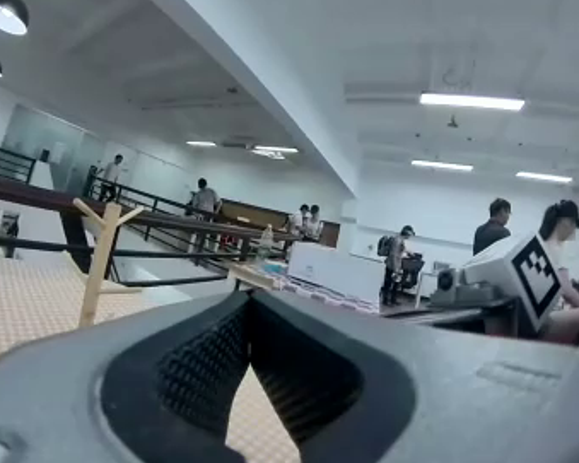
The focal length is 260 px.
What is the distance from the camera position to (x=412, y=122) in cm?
447.6

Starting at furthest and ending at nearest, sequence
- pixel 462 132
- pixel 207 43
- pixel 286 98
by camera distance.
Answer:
pixel 462 132 > pixel 286 98 > pixel 207 43

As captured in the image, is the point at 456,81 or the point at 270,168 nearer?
the point at 456,81

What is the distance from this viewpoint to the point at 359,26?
256.1 cm

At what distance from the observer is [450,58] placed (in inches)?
111.35

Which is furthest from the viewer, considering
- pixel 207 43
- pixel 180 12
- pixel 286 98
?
pixel 286 98

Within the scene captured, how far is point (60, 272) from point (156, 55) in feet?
15.71

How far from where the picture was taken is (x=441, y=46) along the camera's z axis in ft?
8.68

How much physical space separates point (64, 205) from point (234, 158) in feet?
19.74

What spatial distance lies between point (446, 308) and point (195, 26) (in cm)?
172.8

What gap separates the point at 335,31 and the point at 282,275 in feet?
10.05

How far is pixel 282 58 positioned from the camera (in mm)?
2009

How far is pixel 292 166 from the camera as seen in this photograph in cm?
628.0

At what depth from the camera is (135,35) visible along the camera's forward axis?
303.3 centimetres

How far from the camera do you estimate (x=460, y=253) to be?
533.0cm

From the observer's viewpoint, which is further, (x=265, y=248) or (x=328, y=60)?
(x=328, y=60)

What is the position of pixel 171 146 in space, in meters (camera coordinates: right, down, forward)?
(-3.164, -2.215, 6.198)

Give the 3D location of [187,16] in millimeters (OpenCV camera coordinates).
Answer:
(-569, -1218, 1069)

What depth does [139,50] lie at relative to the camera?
348.2cm

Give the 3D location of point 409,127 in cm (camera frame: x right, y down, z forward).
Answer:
(242.8, -194.4, 468.3)

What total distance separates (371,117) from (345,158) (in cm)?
95.1

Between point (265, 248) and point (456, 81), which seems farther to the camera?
point (456, 81)

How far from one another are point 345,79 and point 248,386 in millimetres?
4355
